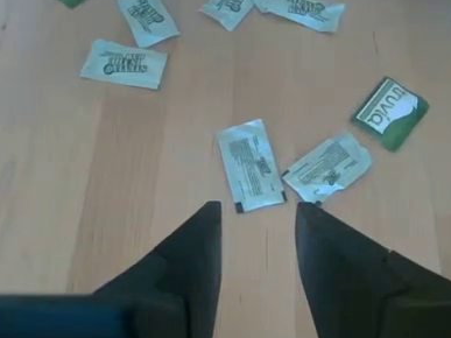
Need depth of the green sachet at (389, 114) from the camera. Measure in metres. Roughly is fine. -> 0.28 m
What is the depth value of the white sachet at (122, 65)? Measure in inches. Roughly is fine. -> 12 in
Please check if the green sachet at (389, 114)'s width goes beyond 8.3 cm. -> No
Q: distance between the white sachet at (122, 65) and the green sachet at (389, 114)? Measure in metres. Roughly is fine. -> 0.21 m
